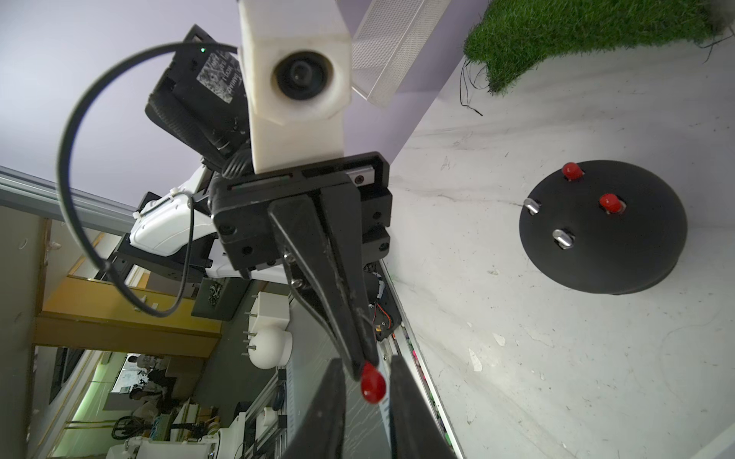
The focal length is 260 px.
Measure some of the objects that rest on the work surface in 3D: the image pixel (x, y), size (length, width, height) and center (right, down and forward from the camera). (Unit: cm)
1. round black disc: [571, 239], [10.4, 9.3, 11.9], [22.4, 0.9, 24.7] cm

